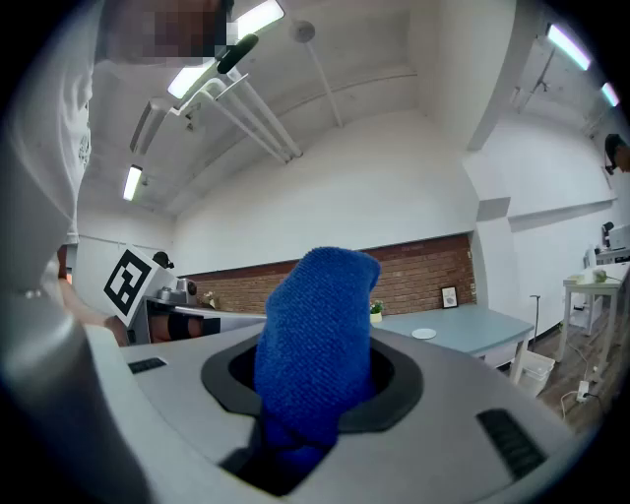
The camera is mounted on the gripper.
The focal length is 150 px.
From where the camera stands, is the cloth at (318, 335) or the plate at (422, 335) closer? Depth-wise, of the cloth at (318, 335) and the plate at (422, 335), the nearer is the cloth.
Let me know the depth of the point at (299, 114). The camera sees the point at (299, 114) at a depth of 145.9cm.
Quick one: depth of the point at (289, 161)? Looking through the camera, the point at (289, 161) is about 182.7cm away.
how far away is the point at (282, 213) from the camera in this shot Seen from the camera, the point at (282, 213) lies at a depth of 173.8cm.
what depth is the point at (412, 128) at The point at (412, 128) appears at a camera distance of 128.5cm.
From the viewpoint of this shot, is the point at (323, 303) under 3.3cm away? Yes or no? no
